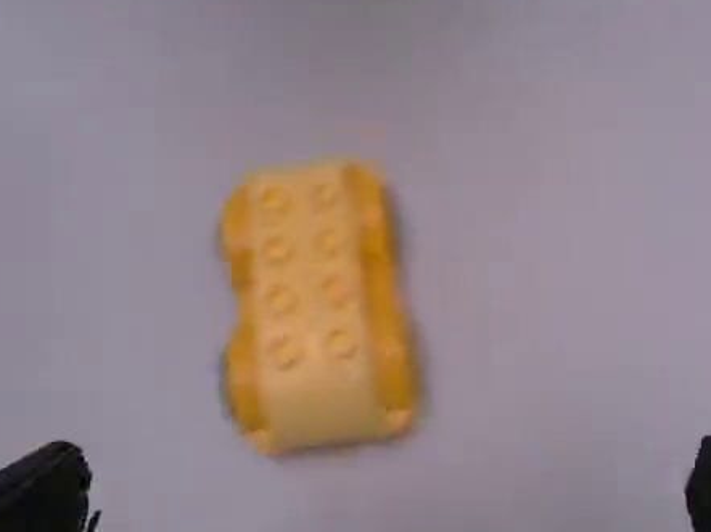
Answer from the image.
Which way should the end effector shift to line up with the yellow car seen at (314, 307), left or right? Going by the photo, left.
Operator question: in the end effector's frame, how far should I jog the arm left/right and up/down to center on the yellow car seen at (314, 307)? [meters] The gripper should go 0.022 m to the left and 0.023 m down.
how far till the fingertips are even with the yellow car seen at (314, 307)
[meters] 0.085 m in the pointing direction.
